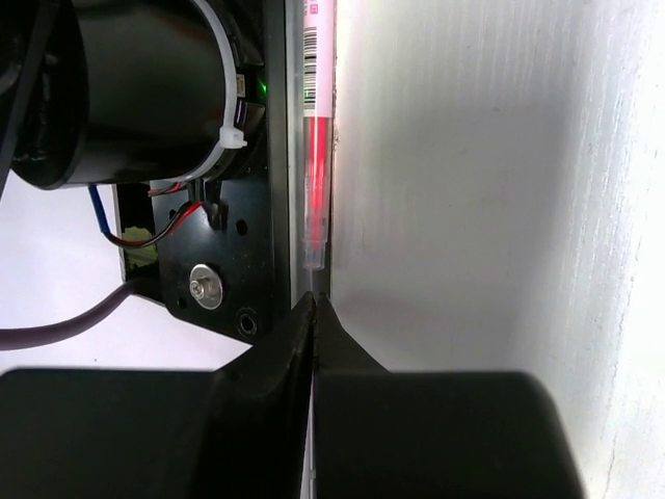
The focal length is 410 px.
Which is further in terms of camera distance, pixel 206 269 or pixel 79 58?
pixel 206 269

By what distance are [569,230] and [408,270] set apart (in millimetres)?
47

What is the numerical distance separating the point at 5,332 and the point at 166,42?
10.4cm

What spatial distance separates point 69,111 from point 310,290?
0.303ft

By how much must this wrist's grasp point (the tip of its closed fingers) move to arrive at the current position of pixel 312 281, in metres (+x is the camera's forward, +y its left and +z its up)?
(0.003, 0.001, 0.007)

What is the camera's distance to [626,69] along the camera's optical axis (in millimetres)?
92

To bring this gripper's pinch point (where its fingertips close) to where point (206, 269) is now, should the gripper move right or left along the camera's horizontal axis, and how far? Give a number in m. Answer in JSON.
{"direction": "left", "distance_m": 0.046}

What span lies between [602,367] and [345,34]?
0.398 feet

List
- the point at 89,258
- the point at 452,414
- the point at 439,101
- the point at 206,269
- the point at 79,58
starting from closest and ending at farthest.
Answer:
1. the point at 452,414
2. the point at 79,58
3. the point at 439,101
4. the point at 206,269
5. the point at 89,258

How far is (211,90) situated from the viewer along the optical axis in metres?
0.120

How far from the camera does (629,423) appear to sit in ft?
0.354

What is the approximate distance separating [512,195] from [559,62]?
3.4cm

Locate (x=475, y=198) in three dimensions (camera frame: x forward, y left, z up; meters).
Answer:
(0.116, -0.041, 0.016)

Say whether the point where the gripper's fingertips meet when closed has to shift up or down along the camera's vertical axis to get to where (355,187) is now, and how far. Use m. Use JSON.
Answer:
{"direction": "up", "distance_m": 0.039}

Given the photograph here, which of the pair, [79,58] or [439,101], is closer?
[79,58]

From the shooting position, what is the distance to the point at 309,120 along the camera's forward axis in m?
0.135

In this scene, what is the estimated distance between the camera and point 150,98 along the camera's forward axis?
4.17 inches

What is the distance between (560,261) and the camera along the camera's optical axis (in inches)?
4.24

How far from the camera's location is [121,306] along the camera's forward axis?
9.07 inches

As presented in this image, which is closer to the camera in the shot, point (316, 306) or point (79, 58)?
point (79, 58)

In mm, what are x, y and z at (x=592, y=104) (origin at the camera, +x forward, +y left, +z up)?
(96, -62, 36)

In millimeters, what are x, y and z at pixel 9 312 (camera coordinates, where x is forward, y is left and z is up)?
(332, 266, -47)

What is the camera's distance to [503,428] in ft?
0.100

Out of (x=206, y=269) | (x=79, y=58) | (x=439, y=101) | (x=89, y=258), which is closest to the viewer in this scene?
(x=79, y=58)

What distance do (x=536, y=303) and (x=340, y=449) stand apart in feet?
0.331

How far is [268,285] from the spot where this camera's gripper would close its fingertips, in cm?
1.9

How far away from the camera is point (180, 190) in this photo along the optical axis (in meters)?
0.167
